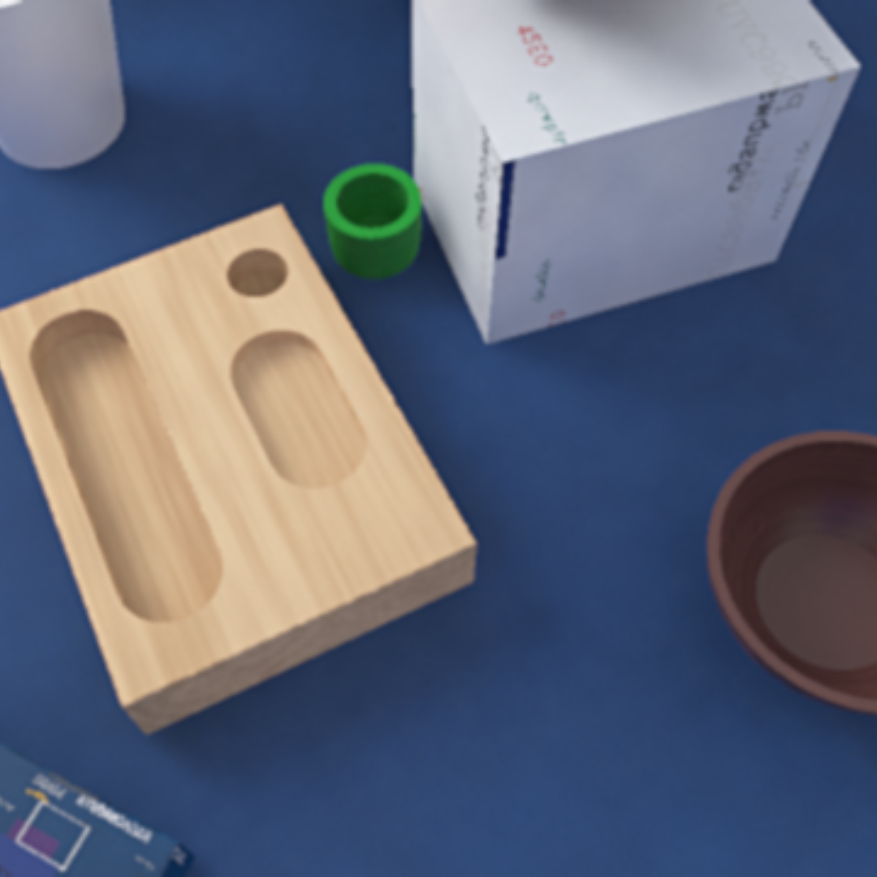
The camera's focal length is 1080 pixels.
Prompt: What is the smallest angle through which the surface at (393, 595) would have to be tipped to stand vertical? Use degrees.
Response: 1 deg

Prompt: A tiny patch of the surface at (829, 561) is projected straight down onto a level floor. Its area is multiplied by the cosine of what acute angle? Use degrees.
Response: 0 deg

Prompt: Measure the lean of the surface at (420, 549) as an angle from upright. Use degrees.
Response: 90 deg

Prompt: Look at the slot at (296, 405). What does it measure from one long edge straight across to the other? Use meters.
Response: 0.03 meters

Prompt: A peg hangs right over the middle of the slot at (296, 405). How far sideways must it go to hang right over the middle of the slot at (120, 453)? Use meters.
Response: 0.05 meters

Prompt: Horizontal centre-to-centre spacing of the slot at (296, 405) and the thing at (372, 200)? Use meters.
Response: 0.09 meters

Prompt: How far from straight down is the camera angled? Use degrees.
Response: 30 deg

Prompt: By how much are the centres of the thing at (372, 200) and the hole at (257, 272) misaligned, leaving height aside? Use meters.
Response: 0.05 meters

